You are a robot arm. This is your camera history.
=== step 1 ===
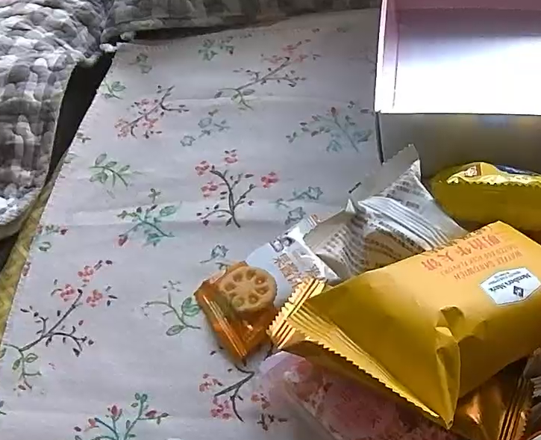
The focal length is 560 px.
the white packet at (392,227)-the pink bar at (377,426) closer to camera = the pink bar
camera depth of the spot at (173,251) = 30.4 cm
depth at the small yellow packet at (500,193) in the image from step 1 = 21.6 cm
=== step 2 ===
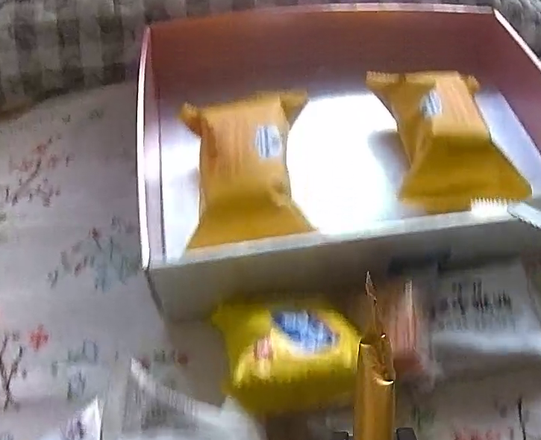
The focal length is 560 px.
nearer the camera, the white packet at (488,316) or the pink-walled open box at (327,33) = the white packet
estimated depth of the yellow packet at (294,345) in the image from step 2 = 20.5 cm
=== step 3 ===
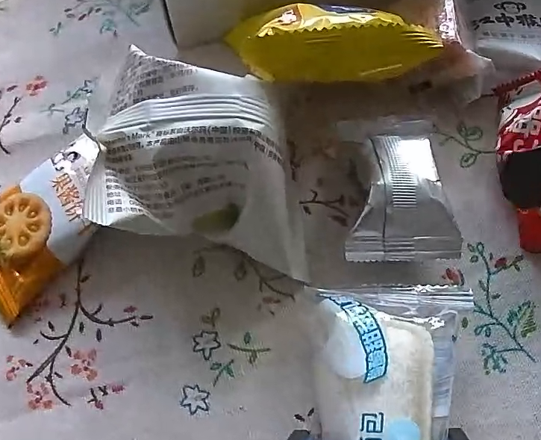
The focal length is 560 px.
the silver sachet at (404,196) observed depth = 17.5 cm
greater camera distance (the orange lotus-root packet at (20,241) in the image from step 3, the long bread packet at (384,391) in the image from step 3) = the orange lotus-root packet
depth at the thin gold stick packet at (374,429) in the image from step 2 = 11.5 cm
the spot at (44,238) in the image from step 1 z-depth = 33.2 cm
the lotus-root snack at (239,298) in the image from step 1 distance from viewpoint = 26.1 cm
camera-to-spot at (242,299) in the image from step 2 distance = 25.4 cm
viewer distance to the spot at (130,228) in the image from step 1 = 32.2 cm
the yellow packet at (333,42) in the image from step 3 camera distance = 16.9 cm
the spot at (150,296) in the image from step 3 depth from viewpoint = 18.5 cm
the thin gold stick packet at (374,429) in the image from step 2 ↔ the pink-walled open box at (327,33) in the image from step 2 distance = 31.3 cm
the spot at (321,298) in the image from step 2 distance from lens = 25.4 cm
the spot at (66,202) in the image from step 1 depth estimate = 34.8 cm
